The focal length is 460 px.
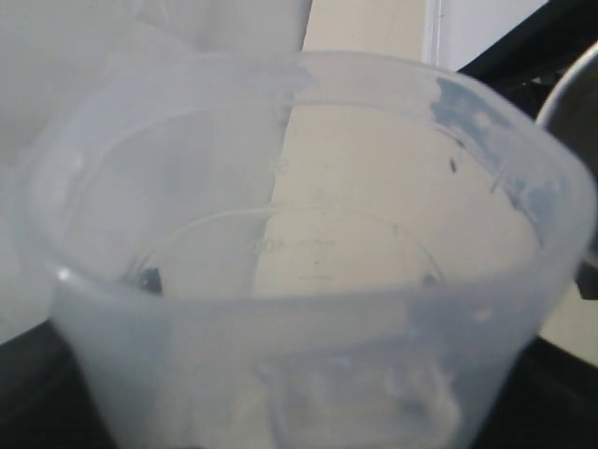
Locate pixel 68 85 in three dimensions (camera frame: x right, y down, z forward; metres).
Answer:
(-0.199, -0.103, 0.406)

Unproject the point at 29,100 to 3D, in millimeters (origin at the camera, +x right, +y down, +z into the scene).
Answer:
(-223, -86, 387)

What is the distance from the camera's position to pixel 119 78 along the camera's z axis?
16.89 inches

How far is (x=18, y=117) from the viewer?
38.0 cm

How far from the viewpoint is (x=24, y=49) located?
15.49 inches

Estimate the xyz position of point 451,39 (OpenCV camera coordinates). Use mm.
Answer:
(103, -109, 309)

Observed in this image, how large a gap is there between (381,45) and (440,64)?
8.8 cm

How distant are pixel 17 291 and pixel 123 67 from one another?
8.49 inches

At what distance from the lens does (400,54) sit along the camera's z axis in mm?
358

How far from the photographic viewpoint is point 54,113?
395 millimetres

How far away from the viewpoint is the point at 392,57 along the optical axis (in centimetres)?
36.3

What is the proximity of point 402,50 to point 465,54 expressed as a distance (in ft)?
0.240

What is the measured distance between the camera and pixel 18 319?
0.350 meters

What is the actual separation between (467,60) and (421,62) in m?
0.048

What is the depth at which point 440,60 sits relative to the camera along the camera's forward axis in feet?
1.023

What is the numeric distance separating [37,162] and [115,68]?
113 mm

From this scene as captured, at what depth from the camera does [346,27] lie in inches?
17.96

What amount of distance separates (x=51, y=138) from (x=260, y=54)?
23.7 cm
